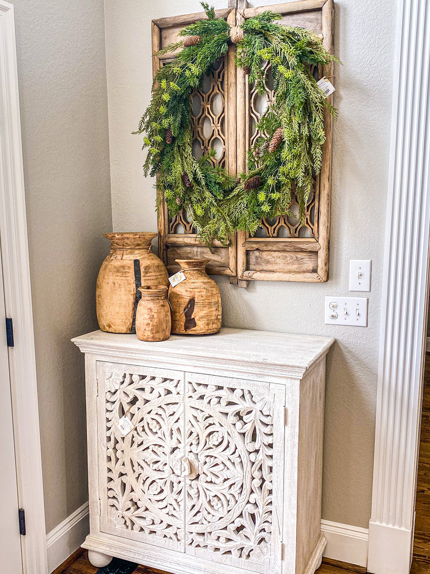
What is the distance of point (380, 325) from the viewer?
2096 mm

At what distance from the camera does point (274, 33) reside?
81.6 inches

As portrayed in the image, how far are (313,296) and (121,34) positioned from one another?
4.60 feet

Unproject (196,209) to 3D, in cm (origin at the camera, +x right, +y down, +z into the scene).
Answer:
(-7, -32, 225)

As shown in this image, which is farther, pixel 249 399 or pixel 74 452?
pixel 74 452

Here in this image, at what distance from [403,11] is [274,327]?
1.24 meters

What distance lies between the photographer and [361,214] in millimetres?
2119

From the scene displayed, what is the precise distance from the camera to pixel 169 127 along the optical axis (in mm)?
2231

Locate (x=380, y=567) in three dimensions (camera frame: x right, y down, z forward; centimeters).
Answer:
(67, 113, 216)

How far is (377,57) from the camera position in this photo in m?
2.04

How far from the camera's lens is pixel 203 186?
2.24 meters

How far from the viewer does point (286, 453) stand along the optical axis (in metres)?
1.86

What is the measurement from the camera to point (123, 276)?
2192 mm

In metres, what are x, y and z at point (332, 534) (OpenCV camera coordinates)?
(0.49, 1.04, 2.26)

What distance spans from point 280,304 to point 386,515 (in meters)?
0.94

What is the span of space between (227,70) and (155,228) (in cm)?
72

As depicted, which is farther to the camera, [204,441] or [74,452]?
[74,452]

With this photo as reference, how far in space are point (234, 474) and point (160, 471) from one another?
313 mm

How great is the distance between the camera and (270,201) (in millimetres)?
2152

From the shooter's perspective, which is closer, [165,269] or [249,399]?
[249,399]

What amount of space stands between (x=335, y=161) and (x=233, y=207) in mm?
431
